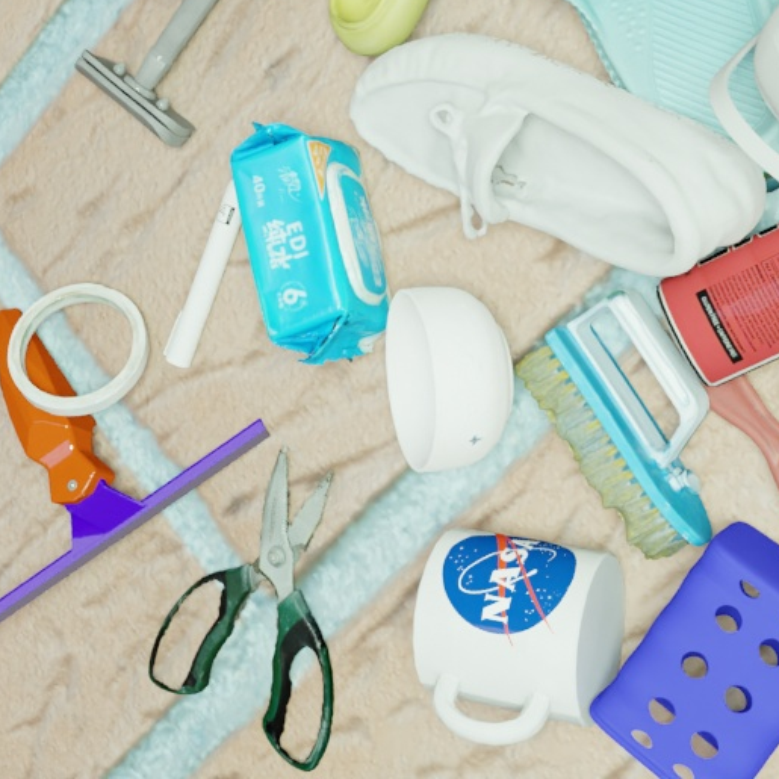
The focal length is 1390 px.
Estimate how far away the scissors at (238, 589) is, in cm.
88.6
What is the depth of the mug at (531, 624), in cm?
74.6
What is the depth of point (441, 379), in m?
0.752
